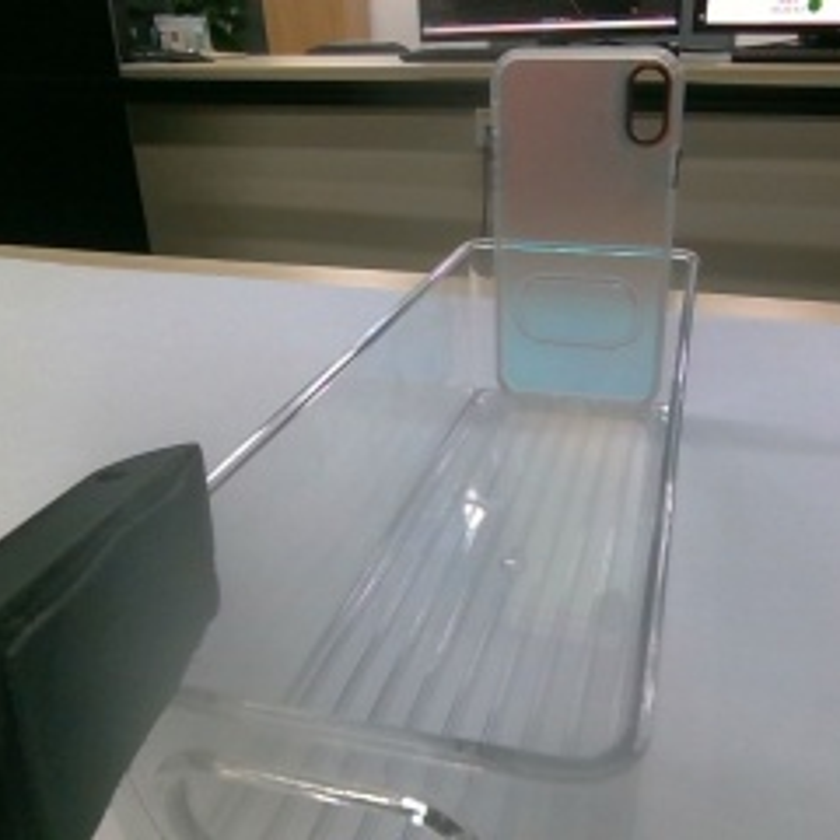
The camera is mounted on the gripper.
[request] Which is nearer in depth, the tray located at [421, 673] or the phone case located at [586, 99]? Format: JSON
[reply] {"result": "tray"}
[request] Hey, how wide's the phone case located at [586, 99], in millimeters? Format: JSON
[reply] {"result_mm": 72}
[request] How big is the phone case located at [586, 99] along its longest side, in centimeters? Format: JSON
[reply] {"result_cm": 14.1}
